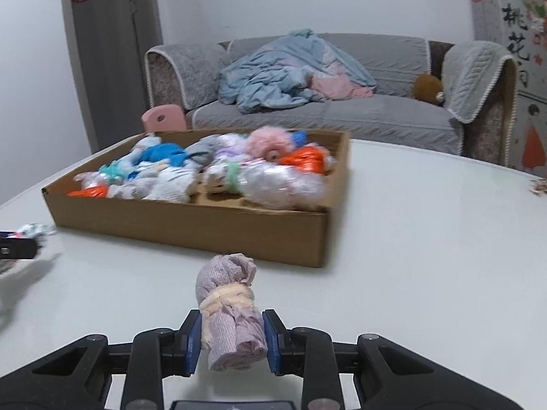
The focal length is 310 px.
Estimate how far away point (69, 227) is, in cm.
32.7
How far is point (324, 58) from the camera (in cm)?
131.6
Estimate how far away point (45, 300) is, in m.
0.231
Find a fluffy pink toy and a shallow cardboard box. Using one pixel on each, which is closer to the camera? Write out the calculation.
Fluffy pink toy: at (269, 143), depth ≈ 33.4 cm
Shallow cardboard box: at (221, 224), depth ≈ 22.6 cm
Comparison: 22.6 < 33.4
Closer to the camera: shallow cardboard box
